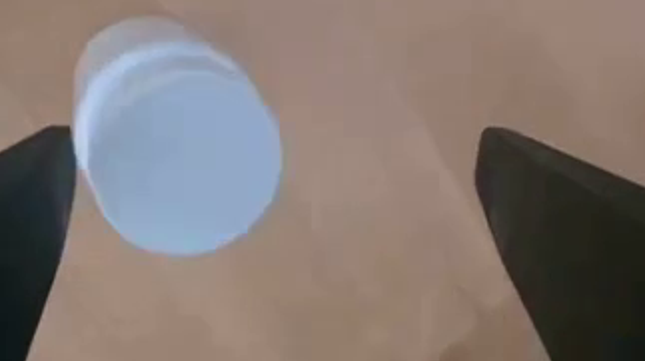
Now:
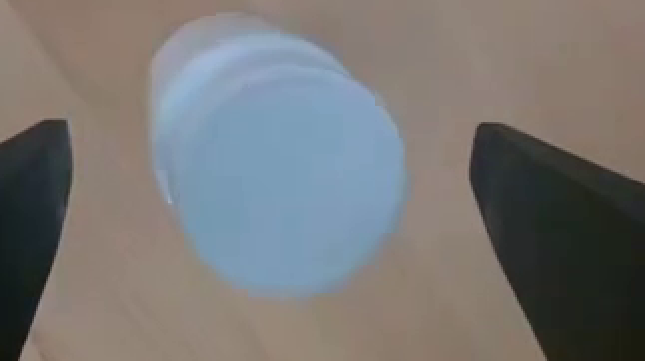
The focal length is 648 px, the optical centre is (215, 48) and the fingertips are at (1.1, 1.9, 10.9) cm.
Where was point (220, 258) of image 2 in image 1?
[133, 227]
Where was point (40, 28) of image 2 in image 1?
out of view
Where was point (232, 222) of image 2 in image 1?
[142, 198]
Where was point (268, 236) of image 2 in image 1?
[171, 208]
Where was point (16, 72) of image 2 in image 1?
out of view
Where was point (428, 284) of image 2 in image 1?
[314, 244]
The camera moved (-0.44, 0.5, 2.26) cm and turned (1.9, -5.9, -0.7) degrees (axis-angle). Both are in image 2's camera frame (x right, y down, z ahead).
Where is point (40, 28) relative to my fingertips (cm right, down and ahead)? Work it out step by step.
In image 1: out of view, so can't triangulate
Depth by eye: about 15.0 cm
Right of the camera = (x - centre x) * depth / focal length = (40 - 215) * 15.0 / 648 = -4.1 cm
Down from the camera = (y - centre y) * depth / focal length = (28 - 48) * 15.0 / 648 = -0.5 cm
Offset = (right, down, depth) - fingertips = (-4.1, -0.5, 15.0) - (1.1, 1.9, 10.9) = (-5.2, -2.4, 4.1) cm
Between the fingers? no
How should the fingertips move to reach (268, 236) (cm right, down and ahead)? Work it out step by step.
In image 1: (171, 208)
Lens distortion: small
Without the rotation = (171, 208) rotated by (-1.9, 5.9, 0.7) degrees = (236, 231)
Parallax in x = 236 - 268 = -32 px
Pixels from centre = 236 - 215 = 21 px
Depth = (focal length * move right - pixels from centre * move ahead) / parallax = (648 * (-0.44) - 21 * 2.26) / (-32) = (-285.12 - 47.46) / (-32) = -332.58 / (-32) = 10.4 cm
Right of the camera = (x - centre x) * depth / focal length = (268 - 215) * 10.4 / 648 = 0.9 cm
Down from the camera = (y - centre y) * depth / focal length = (236 - 48) * 10.4 / 648 = 3.0 cm
Offset = (right, down, depth) - fingertips = (0.9, 3.0, 10.4) - (1.1, 1.9, 10.9) = (-0.2, 1.1, -0.5) cm
Between the fingers? yes
